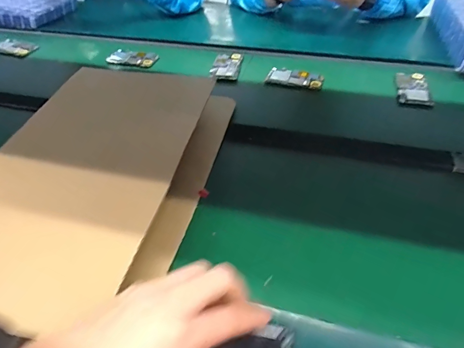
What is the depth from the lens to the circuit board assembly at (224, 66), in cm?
82.4
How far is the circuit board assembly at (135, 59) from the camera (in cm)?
86.5
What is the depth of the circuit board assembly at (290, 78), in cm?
77.3
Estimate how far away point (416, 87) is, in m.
0.720
